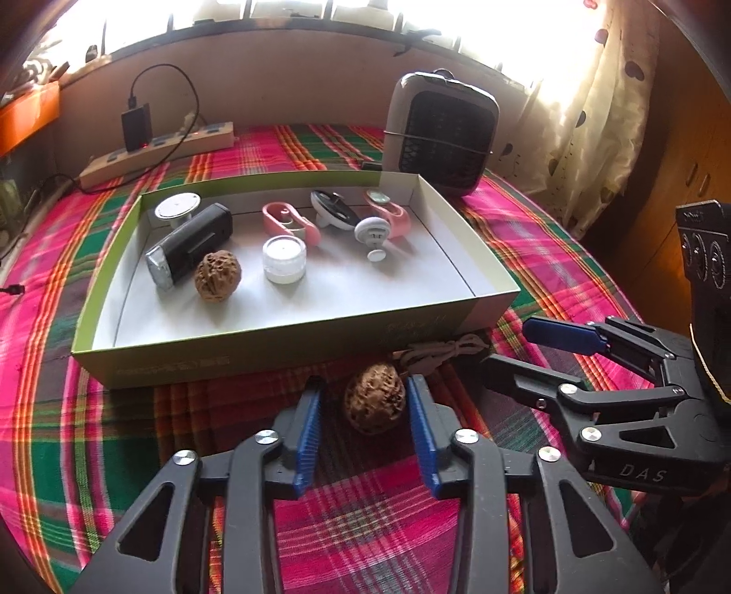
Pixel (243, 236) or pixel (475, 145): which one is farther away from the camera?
pixel (475, 145)
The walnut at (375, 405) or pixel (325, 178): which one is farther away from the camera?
pixel (325, 178)
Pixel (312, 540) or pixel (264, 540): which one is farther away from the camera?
pixel (312, 540)
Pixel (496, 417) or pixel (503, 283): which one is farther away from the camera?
pixel (503, 283)
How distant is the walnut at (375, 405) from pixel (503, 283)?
about 11.2 cm
